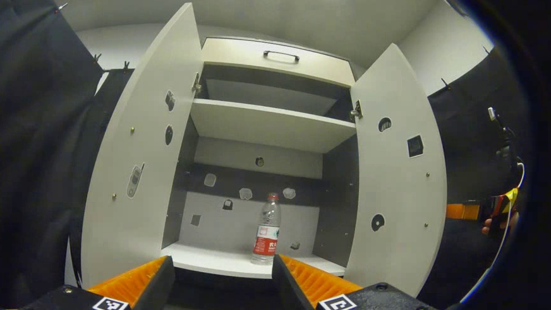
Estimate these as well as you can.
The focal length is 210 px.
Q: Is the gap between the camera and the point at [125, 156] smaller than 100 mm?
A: Nope
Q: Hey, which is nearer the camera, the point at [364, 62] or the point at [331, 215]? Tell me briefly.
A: The point at [331, 215].
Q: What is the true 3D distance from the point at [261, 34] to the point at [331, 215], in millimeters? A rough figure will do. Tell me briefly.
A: Estimated: 2095 mm.
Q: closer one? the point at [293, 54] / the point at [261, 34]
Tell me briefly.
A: The point at [293, 54].
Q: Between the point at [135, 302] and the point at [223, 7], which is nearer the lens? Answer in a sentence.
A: Pretty sure it's the point at [135, 302].
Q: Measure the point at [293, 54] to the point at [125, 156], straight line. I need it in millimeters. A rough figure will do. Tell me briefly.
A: Looks like 602 mm.
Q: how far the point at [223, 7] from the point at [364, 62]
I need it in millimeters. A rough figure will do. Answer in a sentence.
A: It's about 1708 mm.
